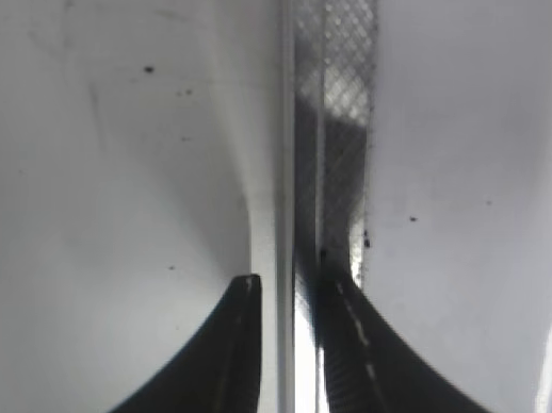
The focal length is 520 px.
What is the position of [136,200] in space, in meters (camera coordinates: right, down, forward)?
(-0.031, -0.001, 0.116)

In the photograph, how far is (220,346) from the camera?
8.9 cm

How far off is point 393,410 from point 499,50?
7.4 cm

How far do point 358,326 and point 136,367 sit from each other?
0.218 ft

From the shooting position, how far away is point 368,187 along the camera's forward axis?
0.374ft

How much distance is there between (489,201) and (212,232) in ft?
0.208

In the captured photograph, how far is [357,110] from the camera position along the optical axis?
0.106 m

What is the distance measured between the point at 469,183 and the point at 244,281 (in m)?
0.054

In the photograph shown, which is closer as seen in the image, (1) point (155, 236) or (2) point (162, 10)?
(2) point (162, 10)

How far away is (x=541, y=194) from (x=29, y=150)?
11.3cm

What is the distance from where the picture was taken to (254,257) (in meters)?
0.125

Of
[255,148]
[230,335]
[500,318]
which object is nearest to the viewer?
[230,335]

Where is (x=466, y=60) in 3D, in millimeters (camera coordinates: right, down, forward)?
(39, -30, 105)

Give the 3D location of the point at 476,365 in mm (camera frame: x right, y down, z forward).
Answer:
(52, 41, 140)

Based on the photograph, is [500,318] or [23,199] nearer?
[23,199]

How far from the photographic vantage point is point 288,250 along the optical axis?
0.122m

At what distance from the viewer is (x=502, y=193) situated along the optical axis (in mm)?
119

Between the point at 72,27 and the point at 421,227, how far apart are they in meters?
0.085

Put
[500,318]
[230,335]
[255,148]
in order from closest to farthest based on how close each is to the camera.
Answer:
[230,335] < [255,148] < [500,318]

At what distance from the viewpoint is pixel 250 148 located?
112mm

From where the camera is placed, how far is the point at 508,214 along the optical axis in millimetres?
121

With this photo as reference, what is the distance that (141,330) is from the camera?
130mm

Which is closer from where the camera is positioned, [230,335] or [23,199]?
[230,335]
